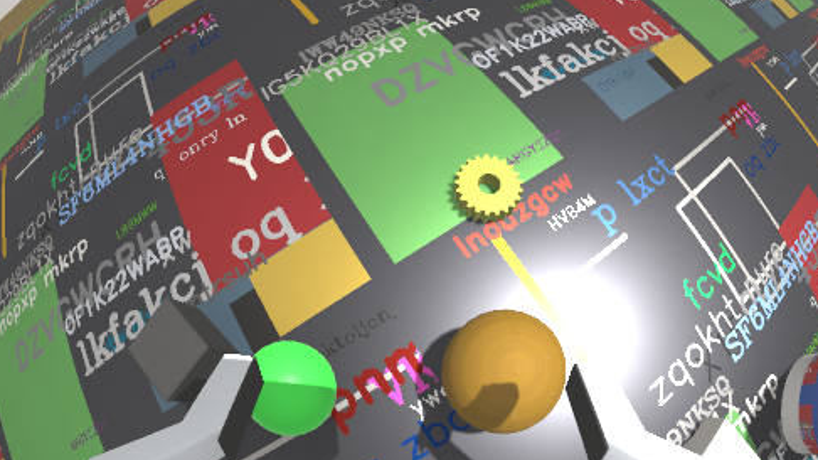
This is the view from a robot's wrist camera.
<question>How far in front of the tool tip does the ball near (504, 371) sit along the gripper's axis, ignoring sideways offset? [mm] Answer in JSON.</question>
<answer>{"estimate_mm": 28}</answer>
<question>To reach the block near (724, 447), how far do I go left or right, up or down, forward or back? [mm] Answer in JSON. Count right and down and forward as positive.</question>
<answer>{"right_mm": 150, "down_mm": 77, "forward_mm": 13}</answer>
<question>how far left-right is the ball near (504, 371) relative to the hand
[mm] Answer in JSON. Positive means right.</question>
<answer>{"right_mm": 29}</answer>
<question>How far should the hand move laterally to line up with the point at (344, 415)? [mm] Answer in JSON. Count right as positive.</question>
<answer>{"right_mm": -32}</answer>
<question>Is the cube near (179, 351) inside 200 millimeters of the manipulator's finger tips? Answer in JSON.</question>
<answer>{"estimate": true}</answer>
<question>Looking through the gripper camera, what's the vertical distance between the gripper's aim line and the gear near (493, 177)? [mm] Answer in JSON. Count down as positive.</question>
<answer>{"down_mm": -9}</answer>
